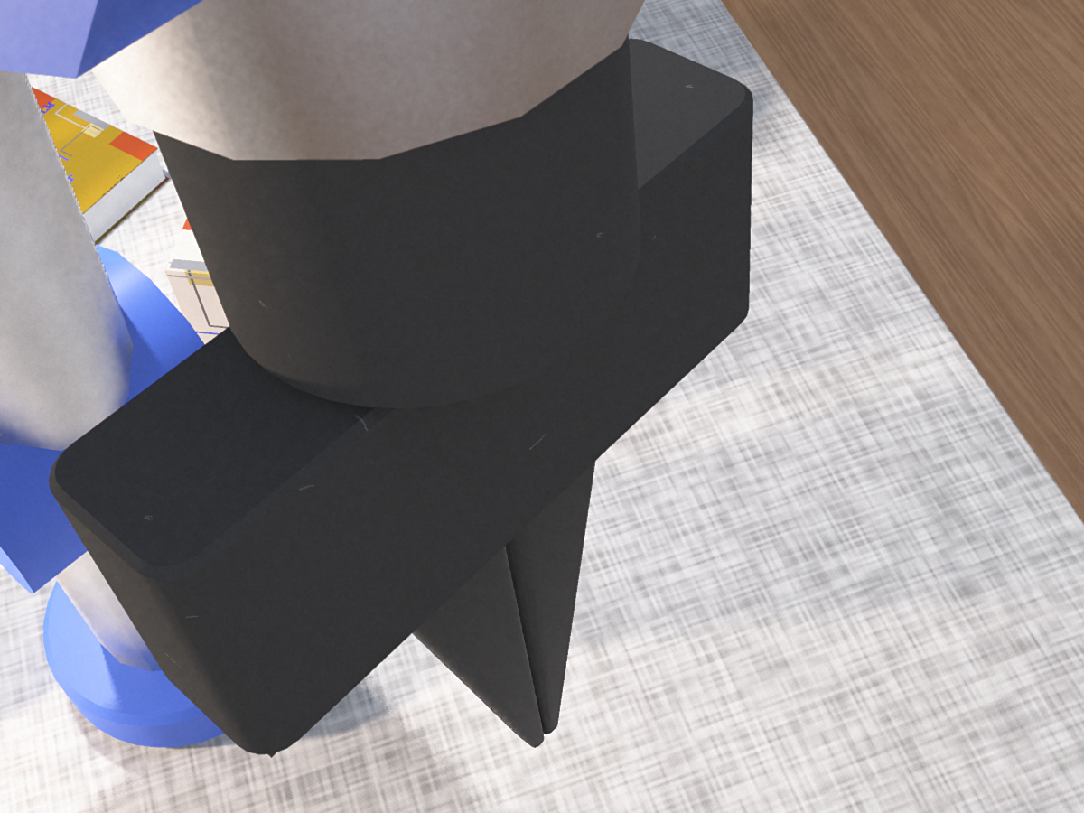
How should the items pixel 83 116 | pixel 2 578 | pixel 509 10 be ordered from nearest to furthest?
pixel 509 10 → pixel 2 578 → pixel 83 116

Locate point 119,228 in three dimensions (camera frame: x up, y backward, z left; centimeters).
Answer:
(11.8, -90.5, 28.1)

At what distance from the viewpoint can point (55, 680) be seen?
713mm

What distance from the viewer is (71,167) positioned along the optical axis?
900mm

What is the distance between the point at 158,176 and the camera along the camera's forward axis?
0.923 metres

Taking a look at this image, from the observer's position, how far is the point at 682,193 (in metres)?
0.234

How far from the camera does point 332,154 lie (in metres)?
0.155

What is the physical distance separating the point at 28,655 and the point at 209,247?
23.64 inches

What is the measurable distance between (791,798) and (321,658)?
0.489 m

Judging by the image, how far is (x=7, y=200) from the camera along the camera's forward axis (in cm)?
41.9

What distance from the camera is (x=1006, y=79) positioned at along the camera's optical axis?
2244mm

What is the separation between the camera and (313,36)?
14.3 cm

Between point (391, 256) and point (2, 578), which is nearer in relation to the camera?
point (391, 256)

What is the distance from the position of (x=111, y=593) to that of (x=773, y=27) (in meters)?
1.982

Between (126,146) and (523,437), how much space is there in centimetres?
75.1

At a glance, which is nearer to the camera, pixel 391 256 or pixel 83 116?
pixel 391 256

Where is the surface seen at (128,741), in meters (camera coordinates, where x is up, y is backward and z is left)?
(-0.168, -0.684, 0.208)

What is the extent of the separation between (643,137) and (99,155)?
0.750 metres

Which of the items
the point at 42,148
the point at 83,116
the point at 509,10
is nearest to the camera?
the point at 509,10

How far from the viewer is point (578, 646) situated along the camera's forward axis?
2.329ft

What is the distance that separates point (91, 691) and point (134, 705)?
0.024 meters

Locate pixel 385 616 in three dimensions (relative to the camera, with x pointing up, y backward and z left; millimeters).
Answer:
(-35, -227, 26)

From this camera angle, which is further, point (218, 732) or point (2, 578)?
point (2, 578)
